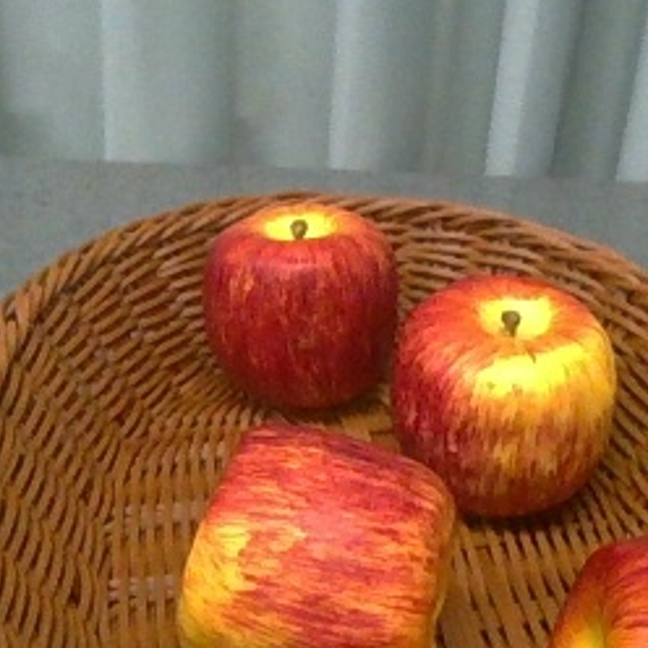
Would the yellow-red apple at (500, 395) be in the half of this photo touching the neighbouring image if the neighbour went on the left?
Options: yes | no
no
If the yellow-red apple were nudged toward the picture's centre line, which way would it travel, right or left?
Options: right | left
left
